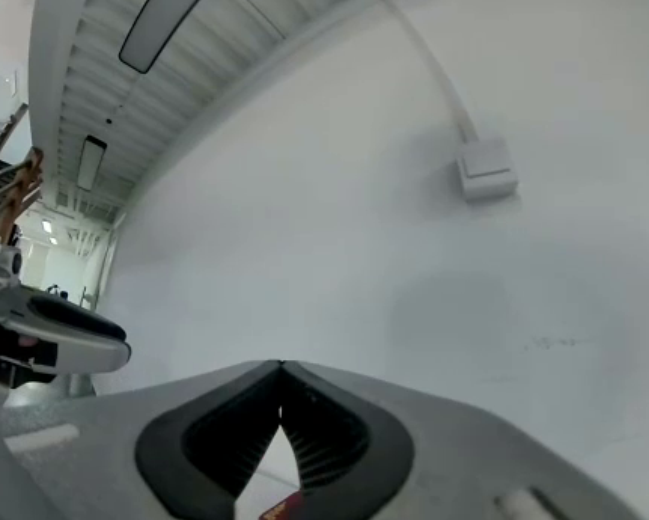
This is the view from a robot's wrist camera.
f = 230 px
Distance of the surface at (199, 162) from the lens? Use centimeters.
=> 102.3 cm
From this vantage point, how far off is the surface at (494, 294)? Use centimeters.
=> 29.8 cm
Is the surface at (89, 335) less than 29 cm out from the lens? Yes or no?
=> yes
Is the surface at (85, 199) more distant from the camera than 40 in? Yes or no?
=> yes
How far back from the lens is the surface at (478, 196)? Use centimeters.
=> 32.4 cm
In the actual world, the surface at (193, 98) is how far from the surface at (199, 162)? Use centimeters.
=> 80.5 cm
